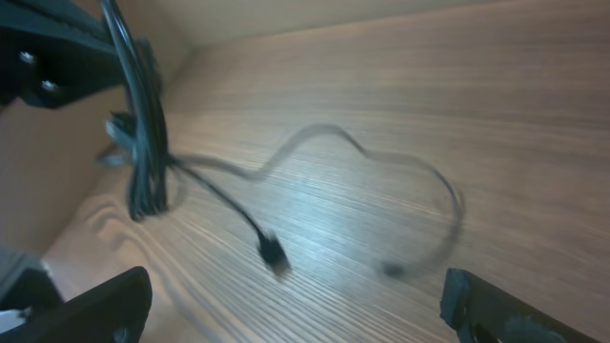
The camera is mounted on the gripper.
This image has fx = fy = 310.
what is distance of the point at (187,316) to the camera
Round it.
I'd estimate 0.48 m.
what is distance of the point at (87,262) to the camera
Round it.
I'd estimate 0.71 m.
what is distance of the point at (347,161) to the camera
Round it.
I'd estimate 0.48 m.
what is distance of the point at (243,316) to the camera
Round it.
I'd estimate 0.43 m.
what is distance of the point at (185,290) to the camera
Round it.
I'd estimate 0.51 m.
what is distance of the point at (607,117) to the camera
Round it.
I'd estimate 0.33 m.
